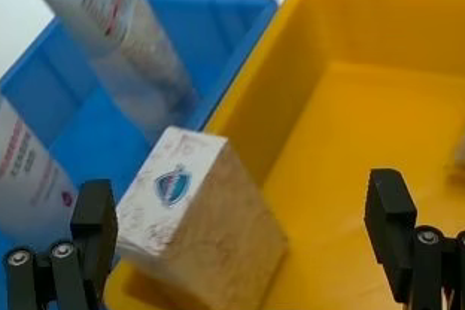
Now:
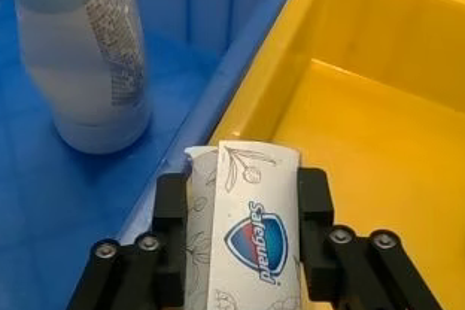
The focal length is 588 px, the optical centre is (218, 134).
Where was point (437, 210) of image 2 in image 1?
[425, 155]
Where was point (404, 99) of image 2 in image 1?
[402, 76]
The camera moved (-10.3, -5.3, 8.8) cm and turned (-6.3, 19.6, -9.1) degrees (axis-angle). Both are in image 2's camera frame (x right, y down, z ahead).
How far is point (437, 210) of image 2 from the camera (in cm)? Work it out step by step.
Same point in image 1: (425, 155)
Lens distortion: small
With the camera's turn undone = (425, 155) rotated by (6.3, -19.6, 9.1) degrees = (216, 106)
Parallax in x = 216 - 437 = -221 px
Pixels from centre = 216 - 218 = -2 px
Depth = (focal length * move right - pixels from centre * move ahead) / parallax = (588 * (-10.3) - (-2) * 8.8) / (-221) = (-6056.4 - (-17.6)) / (-221) = -6038.8 / (-221) = 27.3 cm
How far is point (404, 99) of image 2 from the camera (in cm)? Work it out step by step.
Same point in image 1: (402, 76)
Lens distortion: small
With the camera's turn undone = (402, 76) rotated by (6.3, -19.6, 9.1) degrees = (209, 27)
Parallax in x = 209 - 404 = -195 px
Pixels from centre = 209 - 218 = -9 px
Depth = (focal length * move right - pixels from centre * move ahead) / parallax = (588 * (-10.3) - (-9) * 8.8) / (-195) = (-6056.4 - (-79.2)) / (-195) = -5977.2 / (-195) = 30.7 cm
